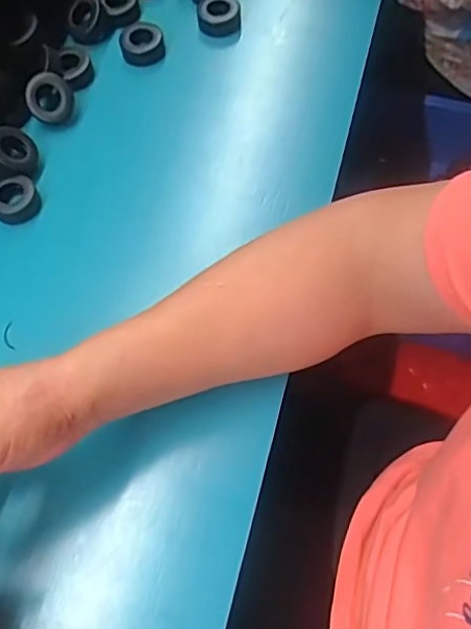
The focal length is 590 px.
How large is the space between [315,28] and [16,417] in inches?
18.05

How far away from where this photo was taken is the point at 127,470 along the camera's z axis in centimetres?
41.5

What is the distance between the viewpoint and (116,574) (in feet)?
1.105

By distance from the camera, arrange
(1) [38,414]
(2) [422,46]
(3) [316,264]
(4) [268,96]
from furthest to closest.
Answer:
(2) [422,46], (4) [268,96], (3) [316,264], (1) [38,414]

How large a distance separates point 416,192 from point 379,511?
269 millimetres

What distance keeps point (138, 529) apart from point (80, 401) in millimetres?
96

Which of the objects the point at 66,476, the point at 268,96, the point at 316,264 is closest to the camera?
the point at 316,264

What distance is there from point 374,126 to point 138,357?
0.605 meters

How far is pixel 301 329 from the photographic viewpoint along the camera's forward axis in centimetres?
35.1

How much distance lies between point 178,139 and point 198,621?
0.363 m

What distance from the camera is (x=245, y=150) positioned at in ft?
1.569

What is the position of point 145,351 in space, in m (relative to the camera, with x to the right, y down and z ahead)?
(-0.050, 0.020, 0.324)

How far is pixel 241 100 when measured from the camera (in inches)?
20.25

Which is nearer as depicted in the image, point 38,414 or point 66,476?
point 38,414

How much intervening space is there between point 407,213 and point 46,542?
1.019ft

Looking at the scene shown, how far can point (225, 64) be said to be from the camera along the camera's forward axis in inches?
21.20

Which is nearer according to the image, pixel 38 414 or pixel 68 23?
pixel 38 414

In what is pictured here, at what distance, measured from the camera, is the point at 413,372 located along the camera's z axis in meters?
0.683

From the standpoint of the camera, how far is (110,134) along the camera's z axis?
0.504m

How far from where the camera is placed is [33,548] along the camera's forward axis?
381 mm

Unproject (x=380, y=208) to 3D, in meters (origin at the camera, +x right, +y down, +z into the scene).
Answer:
(0.085, -0.061, 0.354)

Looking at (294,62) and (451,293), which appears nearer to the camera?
(451,293)

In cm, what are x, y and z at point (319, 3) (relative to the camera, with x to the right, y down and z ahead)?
(7.8, -28.7, 58.1)
